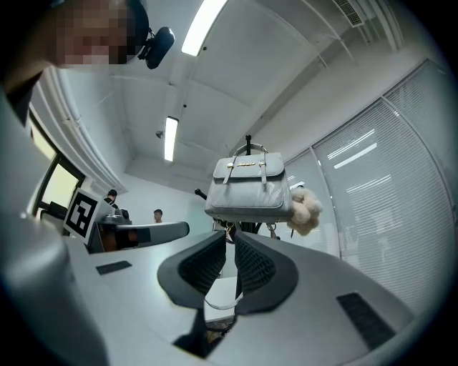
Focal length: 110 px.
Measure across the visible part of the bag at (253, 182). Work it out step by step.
Physical span ≈ 18.8 cm
Endpoints: (211, 181), (288, 184)
Apparent span = √((288 − 211)² + (184 − 181)²) = 77 px
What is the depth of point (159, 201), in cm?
282.6
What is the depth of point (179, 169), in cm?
342.8
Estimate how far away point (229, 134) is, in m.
2.405
